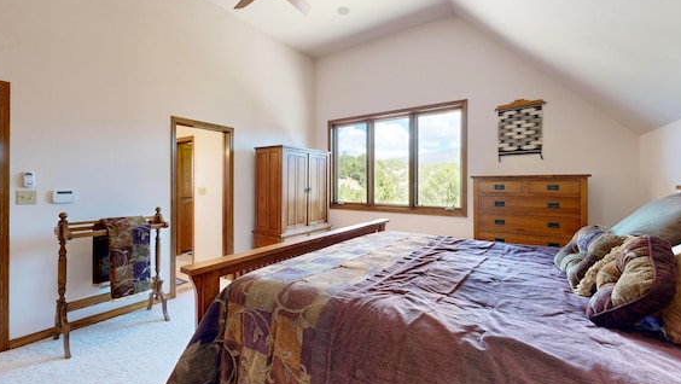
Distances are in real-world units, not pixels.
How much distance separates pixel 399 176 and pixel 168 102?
3.14 m

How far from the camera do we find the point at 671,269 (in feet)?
3.26

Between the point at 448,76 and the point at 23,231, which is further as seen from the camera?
the point at 448,76

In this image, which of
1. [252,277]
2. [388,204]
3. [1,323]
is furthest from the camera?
[388,204]

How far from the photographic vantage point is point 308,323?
121 centimetres

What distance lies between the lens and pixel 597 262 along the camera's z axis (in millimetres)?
1387

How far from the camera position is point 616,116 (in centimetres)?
317

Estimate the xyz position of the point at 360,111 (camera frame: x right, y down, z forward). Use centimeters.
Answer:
(31, -127, 484)

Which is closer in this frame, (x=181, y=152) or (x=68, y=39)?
(x=68, y=39)

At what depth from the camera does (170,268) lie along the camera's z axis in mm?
3331

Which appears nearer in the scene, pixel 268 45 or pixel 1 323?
pixel 1 323

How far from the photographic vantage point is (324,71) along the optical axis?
5.18m

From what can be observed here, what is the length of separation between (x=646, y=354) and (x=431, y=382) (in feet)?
1.91

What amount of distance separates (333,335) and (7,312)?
2.79 metres

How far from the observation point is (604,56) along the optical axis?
7.65 feet

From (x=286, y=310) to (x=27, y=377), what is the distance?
210 cm

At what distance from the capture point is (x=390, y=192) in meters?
4.72

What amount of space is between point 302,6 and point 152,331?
3.18m

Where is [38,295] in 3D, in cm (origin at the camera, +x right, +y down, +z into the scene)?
(-246, 83, 246)

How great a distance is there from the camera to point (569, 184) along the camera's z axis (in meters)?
2.97

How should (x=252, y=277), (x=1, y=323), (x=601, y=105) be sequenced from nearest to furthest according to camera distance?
(x=252, y=277), (x=1, y=323), (x=601, y=105)

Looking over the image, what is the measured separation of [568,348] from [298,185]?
3623mm

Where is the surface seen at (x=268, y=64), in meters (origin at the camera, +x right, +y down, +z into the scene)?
(-1.06, -1.87, 4.44)
